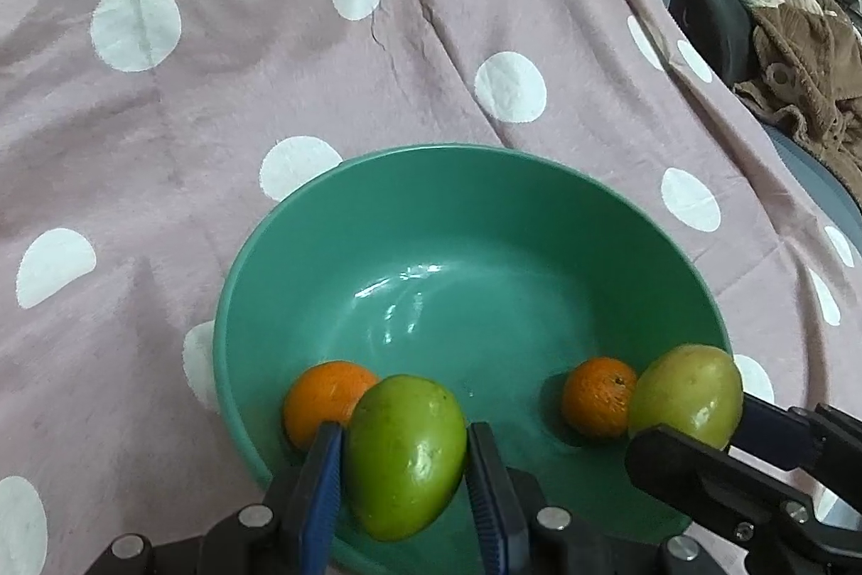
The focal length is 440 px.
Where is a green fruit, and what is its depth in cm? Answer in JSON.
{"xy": [406, 439], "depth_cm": 10.3}
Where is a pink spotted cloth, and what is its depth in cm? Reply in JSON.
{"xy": [106, 61], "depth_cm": 20.0}
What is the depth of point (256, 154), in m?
0.313
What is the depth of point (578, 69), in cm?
33.5
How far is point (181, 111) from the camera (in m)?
0.263
